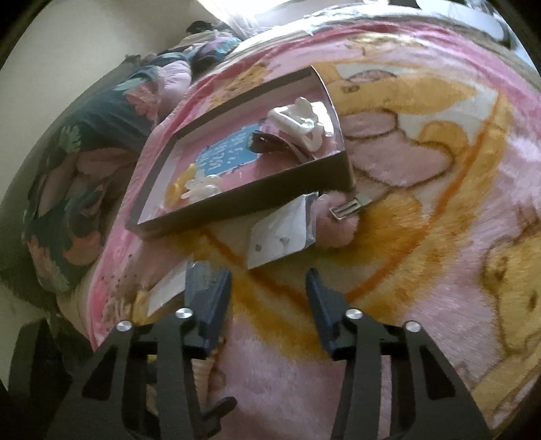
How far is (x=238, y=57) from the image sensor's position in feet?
2.533

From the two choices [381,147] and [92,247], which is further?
[92,247]

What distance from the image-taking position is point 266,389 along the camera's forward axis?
10.6cm

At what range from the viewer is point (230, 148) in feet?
0.905

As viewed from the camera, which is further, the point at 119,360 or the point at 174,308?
the point at 174,308

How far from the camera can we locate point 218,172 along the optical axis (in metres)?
0.262

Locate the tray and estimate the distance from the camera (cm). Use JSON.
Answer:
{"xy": [237, 206], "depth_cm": 18.6}

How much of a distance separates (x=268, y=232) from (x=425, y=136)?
17.8 centimetres

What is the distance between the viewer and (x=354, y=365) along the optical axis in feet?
0.166

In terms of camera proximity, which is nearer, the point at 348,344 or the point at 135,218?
the point at 348,344

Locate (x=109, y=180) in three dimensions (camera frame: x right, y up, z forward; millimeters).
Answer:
(-478, 127, 481)

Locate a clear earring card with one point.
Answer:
(281, 237)

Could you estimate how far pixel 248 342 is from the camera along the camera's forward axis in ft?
0.427

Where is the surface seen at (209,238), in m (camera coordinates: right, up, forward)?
(-0.061, -0.016, 0.207)

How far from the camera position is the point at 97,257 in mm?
416

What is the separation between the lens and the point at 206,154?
30.7 cm

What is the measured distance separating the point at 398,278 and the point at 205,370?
15.0 centimetres

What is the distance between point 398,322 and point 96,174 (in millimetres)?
738

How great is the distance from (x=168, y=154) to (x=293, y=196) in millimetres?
304
